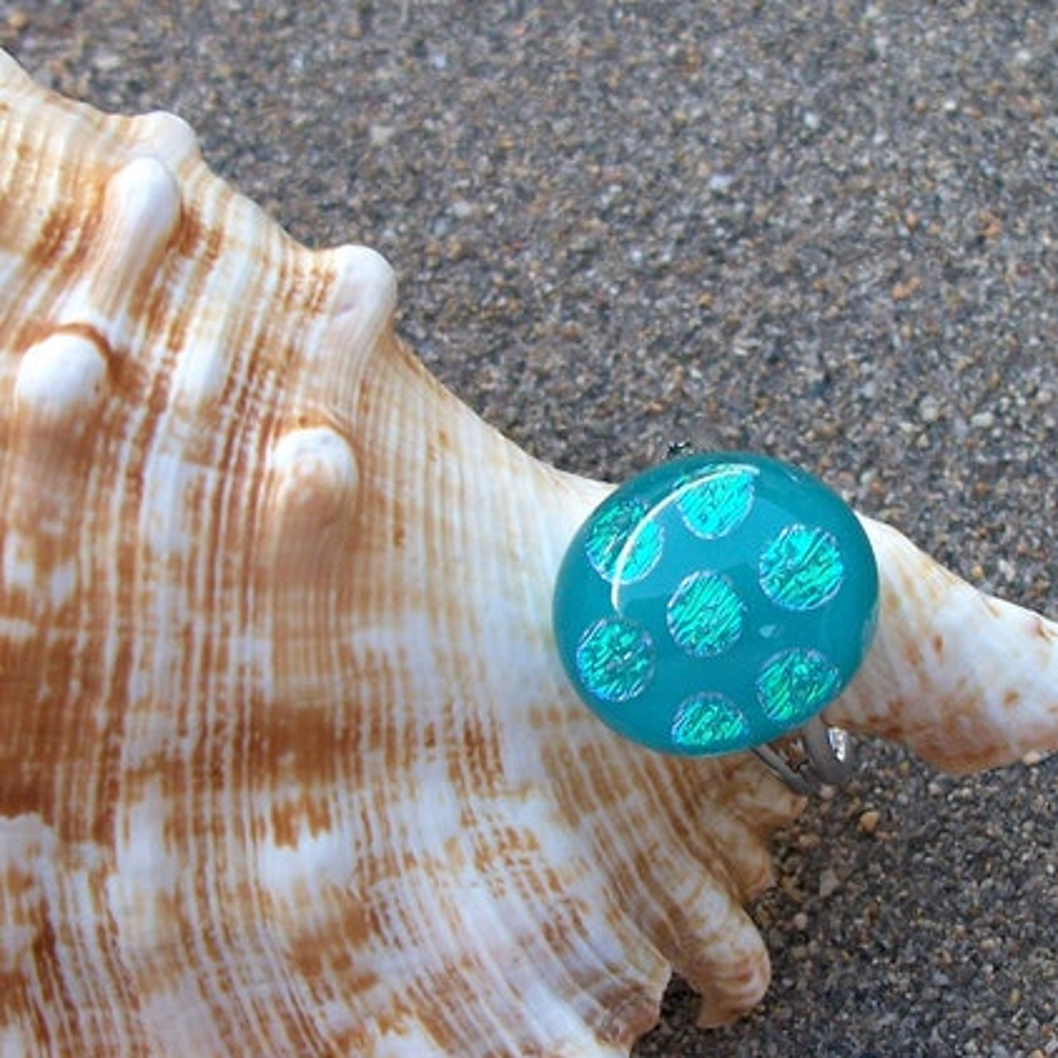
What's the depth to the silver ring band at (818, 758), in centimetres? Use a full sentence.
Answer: In this image, the depth of the silver ring band at (818, 758) is roughly 19.2 cm.
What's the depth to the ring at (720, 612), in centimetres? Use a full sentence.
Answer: In this image, the depth of the ring at (720, 612) is roughly 17.3 cm.
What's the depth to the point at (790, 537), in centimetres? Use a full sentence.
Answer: In this image, the depth of the point at (790, 537) is roughly 17.4 cm.
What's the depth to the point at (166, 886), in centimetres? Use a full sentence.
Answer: In this image, the depth of the point at (166, 886) is roughly 17.6 cm.
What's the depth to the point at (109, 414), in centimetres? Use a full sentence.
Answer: In this image, the depth of the point at (109, 414) is roughly 17.1 cm.
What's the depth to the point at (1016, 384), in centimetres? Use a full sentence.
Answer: In this image, the depth of the point at (1016, 384) is roughly 21.7 cm.
